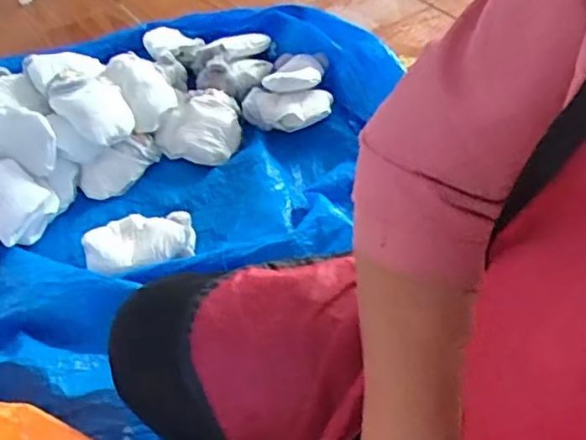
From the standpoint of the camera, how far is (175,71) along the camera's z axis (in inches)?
50.47

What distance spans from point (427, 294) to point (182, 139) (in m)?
0.893

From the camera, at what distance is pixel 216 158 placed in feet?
3.944

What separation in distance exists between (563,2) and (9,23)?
1530 millimetres

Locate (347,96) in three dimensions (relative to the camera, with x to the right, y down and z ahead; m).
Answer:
(0.108, -0.242, 1.227)

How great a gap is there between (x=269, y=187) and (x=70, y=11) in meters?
0.729

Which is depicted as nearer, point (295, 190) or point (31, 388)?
point (31, 388)

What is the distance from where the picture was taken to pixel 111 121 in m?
1.124

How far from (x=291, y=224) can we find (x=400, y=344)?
69.5 centimetres

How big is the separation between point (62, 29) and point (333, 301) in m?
1.257

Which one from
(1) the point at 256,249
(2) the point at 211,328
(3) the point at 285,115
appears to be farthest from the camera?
(3) the point at 285,115

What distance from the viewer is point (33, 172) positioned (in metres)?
1.099

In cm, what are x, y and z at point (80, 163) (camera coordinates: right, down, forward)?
(-38.5, -10.2, 112.5)

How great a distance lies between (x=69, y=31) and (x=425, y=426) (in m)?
1.424

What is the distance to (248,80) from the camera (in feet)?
4.368

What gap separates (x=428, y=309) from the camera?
366mm

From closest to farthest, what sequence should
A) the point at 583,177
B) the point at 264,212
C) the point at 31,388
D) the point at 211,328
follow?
the point at 583,177, the point at 211,328, the point at 31,388, the point at 264,212

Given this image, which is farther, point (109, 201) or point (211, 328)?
point (109, 201)

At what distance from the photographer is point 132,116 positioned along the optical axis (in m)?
1.157

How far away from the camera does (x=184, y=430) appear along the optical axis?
0.529 meters

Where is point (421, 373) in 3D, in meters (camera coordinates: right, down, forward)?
(0.075, 0.089, 0.363)

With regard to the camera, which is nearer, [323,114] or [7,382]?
[7,382]

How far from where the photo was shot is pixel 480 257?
1.173 feet
